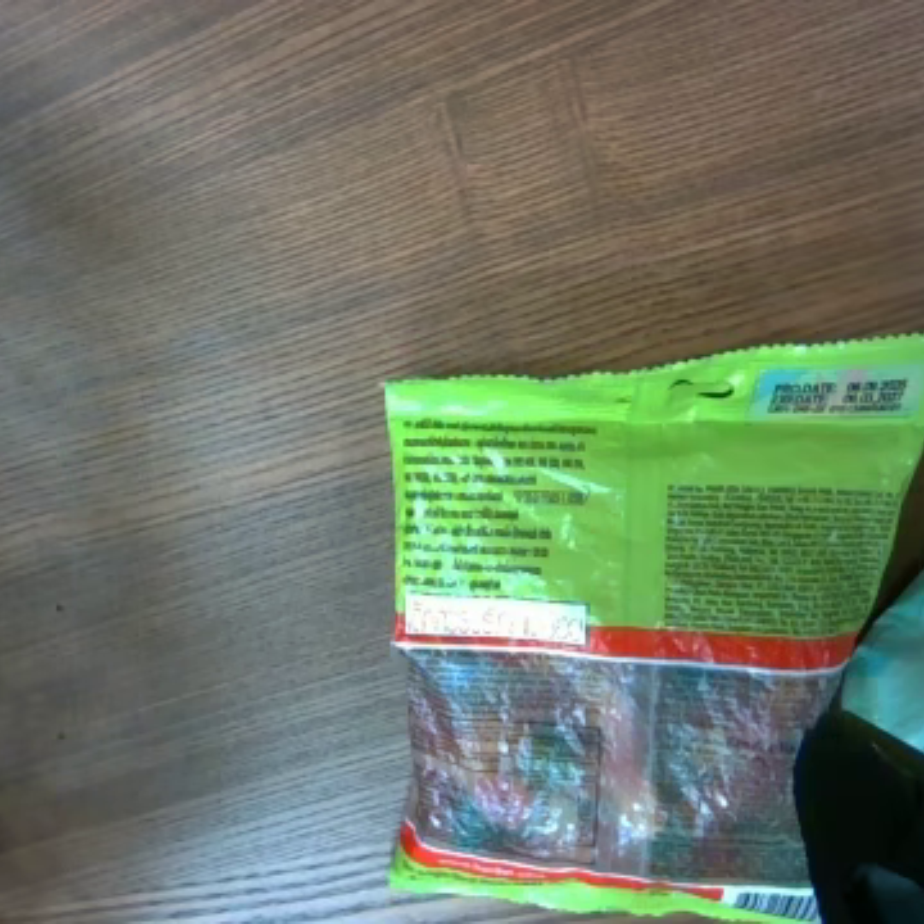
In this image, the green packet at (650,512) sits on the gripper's right.
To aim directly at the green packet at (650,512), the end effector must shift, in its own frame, down.
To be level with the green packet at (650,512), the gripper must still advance 12.0 centimetres.
